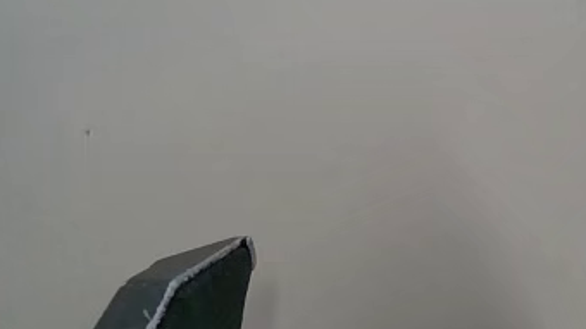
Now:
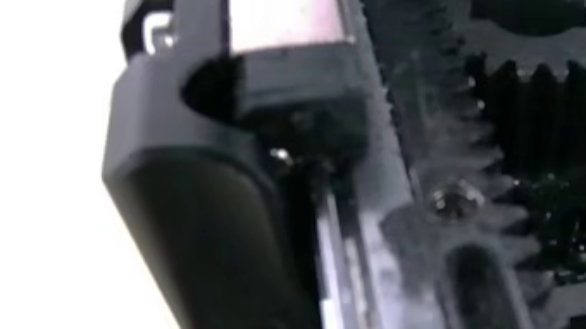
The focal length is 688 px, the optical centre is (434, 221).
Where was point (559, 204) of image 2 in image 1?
out of view
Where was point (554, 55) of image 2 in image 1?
out of view
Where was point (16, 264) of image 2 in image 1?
out of view
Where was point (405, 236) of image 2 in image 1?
out of view
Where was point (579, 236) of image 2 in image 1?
out of view
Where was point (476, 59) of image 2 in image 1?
out of view
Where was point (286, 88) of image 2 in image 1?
out of view
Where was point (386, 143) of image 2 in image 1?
out of view
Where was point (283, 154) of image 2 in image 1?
out of view
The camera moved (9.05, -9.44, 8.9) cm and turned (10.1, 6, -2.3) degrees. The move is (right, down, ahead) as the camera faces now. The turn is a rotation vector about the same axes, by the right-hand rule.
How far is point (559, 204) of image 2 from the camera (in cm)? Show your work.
Match in image 1: out of view, so can't triangulate
Depth by eye ≈ 6.7 cm
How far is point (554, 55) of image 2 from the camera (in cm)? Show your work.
Match in image 1: out of view, so can't triangulate
Depth by eye ≈ 6.5 cm
